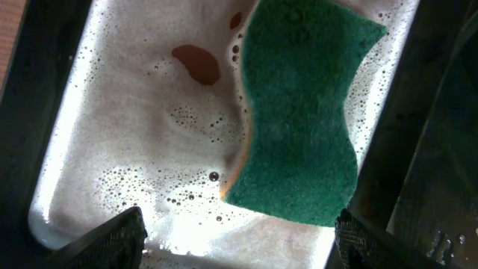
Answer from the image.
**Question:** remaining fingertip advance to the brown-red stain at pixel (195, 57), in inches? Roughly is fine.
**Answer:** ~3 inches.

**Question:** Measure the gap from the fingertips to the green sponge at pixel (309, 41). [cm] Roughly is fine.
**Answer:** ~9 centimeters.

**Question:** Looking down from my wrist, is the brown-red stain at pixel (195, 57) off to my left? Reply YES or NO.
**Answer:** YES.

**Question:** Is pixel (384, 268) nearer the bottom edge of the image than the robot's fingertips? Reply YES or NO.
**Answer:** YES.

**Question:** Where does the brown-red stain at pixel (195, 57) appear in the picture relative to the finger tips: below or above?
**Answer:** Above.

